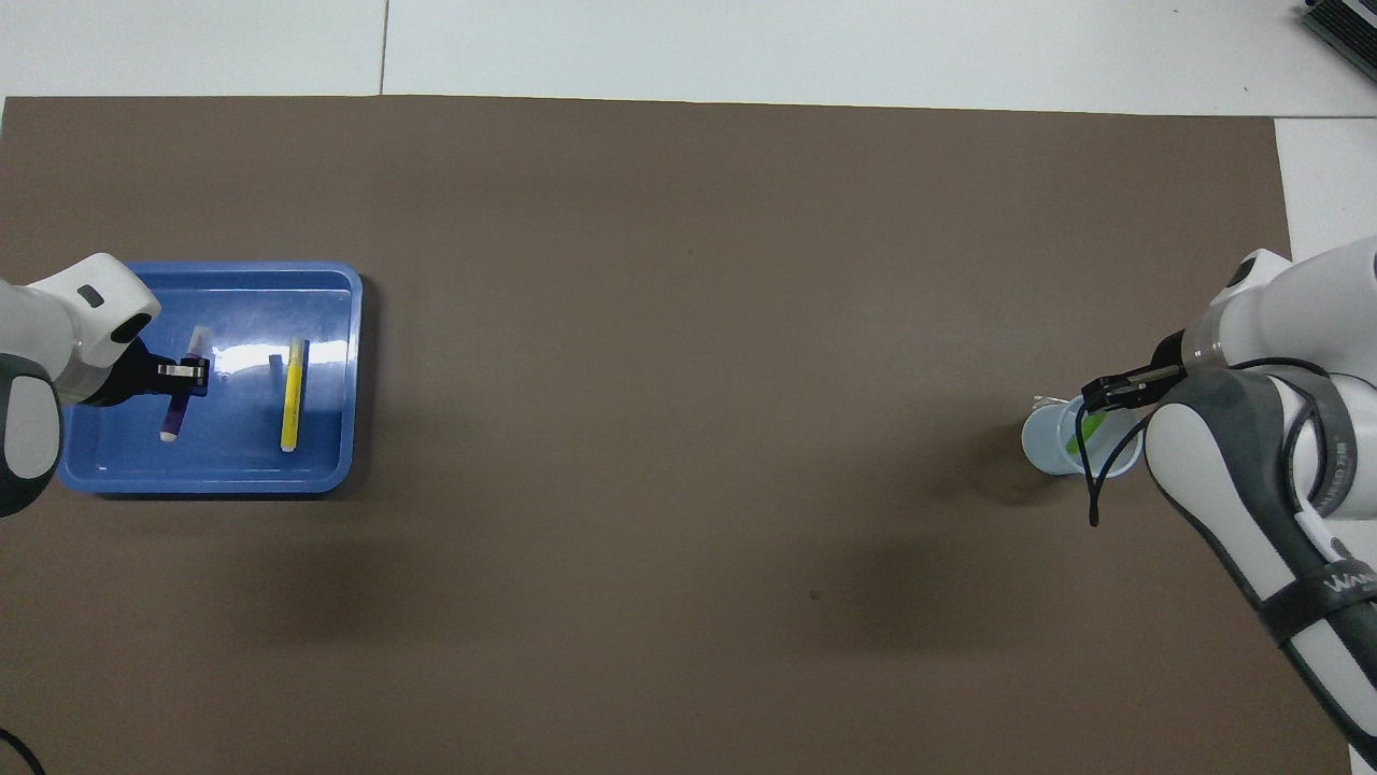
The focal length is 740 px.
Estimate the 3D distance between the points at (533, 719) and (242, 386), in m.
0.51
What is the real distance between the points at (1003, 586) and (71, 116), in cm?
128.0
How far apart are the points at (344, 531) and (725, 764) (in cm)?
50.6
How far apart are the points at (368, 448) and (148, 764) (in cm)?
41.3
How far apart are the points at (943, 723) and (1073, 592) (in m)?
0.21
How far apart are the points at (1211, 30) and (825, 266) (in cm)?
60.1
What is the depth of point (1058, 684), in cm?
83.8
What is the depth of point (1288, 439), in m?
0.44
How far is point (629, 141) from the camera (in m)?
0.93
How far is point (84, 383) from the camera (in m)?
0.59
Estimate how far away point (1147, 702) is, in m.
0.83
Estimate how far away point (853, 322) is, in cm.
89.6
